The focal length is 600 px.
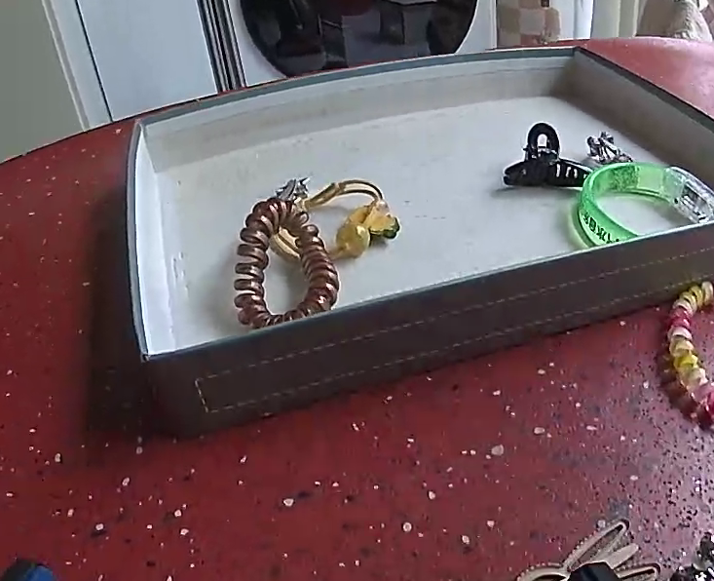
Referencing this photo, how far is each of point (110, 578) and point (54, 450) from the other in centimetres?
5.9

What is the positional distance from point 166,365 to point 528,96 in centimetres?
31.5

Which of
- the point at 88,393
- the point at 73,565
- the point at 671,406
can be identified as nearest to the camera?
the point at 73,565

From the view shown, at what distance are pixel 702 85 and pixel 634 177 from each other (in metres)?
0.25

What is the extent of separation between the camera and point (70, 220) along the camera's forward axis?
312 mm

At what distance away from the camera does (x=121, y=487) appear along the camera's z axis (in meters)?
0.17

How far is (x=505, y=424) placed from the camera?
177mm

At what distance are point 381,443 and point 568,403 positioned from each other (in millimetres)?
62

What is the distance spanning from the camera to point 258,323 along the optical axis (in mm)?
208

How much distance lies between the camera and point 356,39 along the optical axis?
3.912 ft

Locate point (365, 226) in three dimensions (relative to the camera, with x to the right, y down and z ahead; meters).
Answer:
(0.004, -0.026, 0.245)

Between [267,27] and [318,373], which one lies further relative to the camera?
[267,27]

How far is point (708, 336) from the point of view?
7.88 inches

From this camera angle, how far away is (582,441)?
0.558ft

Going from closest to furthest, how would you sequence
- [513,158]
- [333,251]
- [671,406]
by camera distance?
[671,406] → [333,251] → [513,158]

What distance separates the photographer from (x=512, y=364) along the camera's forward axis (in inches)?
7.75

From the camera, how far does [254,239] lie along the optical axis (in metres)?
0.22

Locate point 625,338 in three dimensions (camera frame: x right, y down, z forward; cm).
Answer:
(9.7, 1.4, 20.2)

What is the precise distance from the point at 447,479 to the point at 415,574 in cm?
3.1

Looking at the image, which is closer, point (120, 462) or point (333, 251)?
point (120, 462)

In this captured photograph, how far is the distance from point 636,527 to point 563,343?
7.4cm

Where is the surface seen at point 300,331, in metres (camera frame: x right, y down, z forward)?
(-0.016, 0.012, 0.167)
